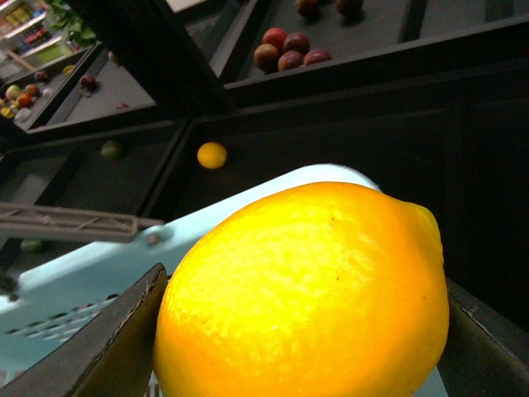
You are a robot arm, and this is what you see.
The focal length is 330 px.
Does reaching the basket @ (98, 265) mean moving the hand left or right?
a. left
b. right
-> a.
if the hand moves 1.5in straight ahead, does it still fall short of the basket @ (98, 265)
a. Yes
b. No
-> a.
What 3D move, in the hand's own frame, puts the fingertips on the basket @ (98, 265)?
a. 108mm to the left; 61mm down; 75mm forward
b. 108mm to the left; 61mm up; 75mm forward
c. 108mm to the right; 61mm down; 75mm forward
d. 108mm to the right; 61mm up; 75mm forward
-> a.
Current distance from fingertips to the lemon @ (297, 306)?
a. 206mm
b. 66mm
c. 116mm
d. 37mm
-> d.
